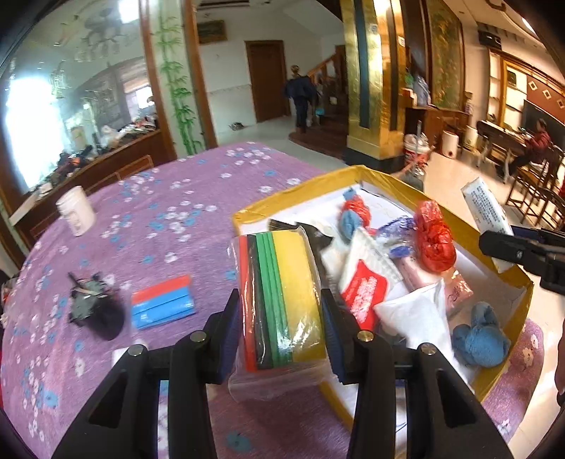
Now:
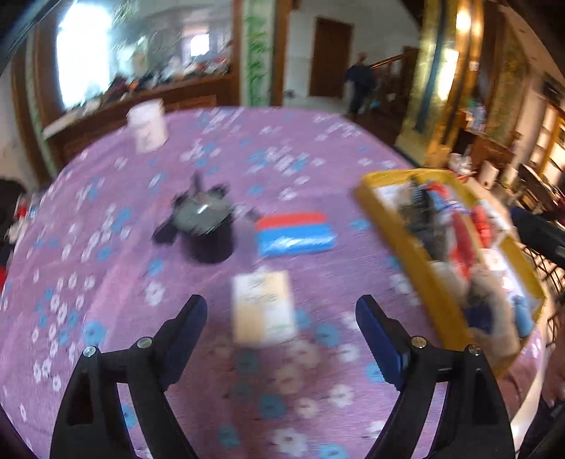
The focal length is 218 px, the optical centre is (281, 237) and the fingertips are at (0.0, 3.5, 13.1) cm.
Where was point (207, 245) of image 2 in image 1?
[101, 326]
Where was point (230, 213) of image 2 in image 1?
[100, 297]
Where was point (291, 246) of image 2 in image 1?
[155, 317]
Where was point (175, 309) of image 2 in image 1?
[90, 379]
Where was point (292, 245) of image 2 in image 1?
[155, 316]
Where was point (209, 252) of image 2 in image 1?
[104, 331]
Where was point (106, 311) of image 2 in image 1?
[54, 383]
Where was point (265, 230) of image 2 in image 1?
[137, 305]
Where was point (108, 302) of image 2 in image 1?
[54, 376]
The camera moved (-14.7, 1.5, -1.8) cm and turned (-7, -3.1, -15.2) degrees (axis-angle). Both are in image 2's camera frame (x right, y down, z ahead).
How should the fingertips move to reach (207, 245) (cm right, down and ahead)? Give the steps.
Same point in image 1: (101, 326)
Lens distortion: too large to triangulate
Depth by eye ≈ 19.3 cm
Right of the camera ≈ -6.9 cm
Down from the camera ≈ 0.7 cm
Offset = (right, down, depth) − fingertips = (-6.9, 0.7, 19.3) − (0.0, 3.5, 13.1) = (-6.9, -2.8, 6.2) cm
Between the fingers? no
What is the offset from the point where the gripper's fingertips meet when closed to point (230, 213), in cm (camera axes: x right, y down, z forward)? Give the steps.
Same point in image 1: (100, 297)
Lens distortion: too large to triangulate
Depth by eye ≈ 19.5 cm
Right of the camera ≈ -4.7 cm
Down from the camera ≈ -2.3 cm
Offset = (right, down, depth) − fingertips = (-4.7, -2.3, 19.5) − (0.0, 3.5, 13.1) = (-4.7, -5.8, 6.4) cm
Between the fingers? no
